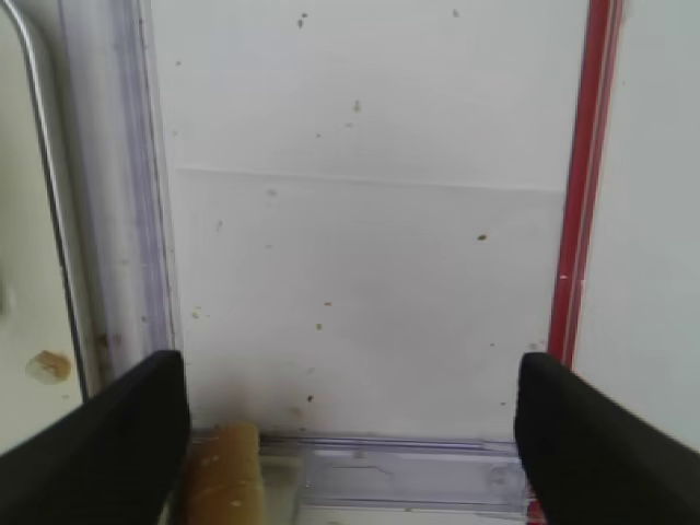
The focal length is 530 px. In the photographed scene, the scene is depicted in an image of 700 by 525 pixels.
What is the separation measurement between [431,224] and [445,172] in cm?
2.1

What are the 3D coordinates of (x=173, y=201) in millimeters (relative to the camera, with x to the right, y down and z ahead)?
(-69, -17, 206)

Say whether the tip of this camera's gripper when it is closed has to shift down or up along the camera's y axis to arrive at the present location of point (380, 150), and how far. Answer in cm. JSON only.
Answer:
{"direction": "up", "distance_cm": 6.9}

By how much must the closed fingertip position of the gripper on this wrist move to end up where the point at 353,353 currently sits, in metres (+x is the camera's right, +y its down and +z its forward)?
(0.000, 0.012, 0.105)

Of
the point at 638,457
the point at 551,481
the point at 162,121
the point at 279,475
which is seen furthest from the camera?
the point at 279,475

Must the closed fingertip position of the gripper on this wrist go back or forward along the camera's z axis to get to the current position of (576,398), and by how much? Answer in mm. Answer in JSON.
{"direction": "back", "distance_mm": 25}

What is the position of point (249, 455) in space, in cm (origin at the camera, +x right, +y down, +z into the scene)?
(-3.5, 7.1, 18.1)

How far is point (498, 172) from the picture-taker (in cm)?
20.1

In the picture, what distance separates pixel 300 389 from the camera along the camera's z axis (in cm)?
22.9

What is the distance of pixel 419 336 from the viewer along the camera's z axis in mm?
221

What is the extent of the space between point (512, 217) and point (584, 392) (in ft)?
0.383

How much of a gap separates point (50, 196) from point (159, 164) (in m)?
0.044

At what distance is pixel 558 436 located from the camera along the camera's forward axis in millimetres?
98

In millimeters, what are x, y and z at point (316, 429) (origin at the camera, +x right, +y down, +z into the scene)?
(-16, 80, 235)

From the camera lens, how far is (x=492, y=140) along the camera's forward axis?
197mm

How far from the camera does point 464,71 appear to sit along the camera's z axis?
0.191 meters

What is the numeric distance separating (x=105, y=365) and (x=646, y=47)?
24.2 centimetres

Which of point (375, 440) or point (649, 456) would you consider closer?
point (649, 456)

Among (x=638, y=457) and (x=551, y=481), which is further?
(x=551, y=481)

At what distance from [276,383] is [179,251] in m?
0.069

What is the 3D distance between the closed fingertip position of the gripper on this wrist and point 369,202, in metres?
0.099

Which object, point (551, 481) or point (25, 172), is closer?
point (551, 481)

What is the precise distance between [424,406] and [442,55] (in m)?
0.142

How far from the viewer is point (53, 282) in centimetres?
21.6

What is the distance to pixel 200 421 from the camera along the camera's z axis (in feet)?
0.769

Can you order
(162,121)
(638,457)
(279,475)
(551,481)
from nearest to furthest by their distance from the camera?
(638,457) < (551,481) < (162,121) < (279,475)

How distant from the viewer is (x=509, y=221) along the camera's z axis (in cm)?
20.6
